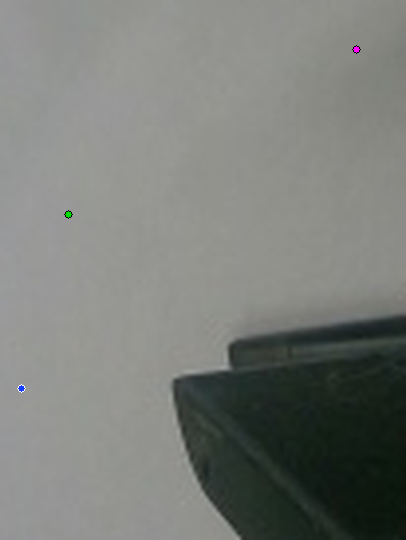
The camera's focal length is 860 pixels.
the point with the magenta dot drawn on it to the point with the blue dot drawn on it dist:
128 millimetres
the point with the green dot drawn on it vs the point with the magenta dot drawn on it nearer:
the point with the magenta dot drawn on it
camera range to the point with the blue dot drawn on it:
237 millimetres
